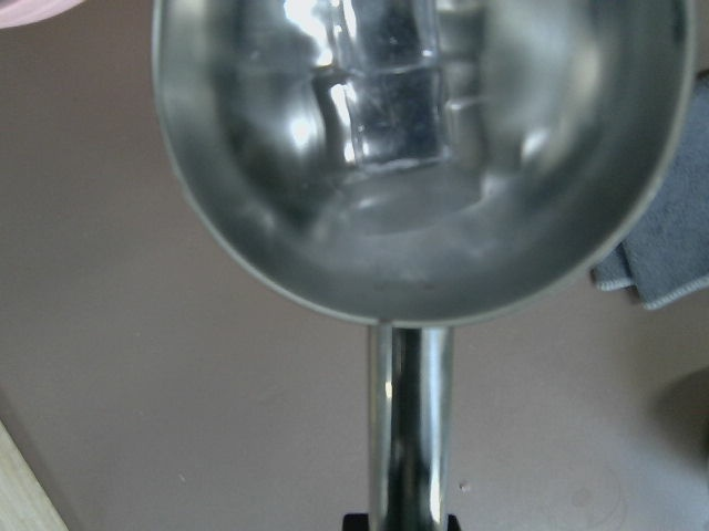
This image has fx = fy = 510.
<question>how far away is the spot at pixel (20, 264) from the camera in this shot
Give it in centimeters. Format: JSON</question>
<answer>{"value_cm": 31.7}</answer>
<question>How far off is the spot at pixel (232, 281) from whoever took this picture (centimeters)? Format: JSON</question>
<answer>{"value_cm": 32.2}</answer>
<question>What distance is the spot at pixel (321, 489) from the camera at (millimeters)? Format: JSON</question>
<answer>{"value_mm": 356}</answer>
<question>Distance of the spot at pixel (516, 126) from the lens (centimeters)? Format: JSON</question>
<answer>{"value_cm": 13.6}</answer>
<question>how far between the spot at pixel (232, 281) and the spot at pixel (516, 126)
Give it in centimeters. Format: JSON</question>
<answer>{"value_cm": 22.7}</answer>
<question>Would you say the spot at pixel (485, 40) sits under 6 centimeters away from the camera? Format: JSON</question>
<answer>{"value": false}</answer>
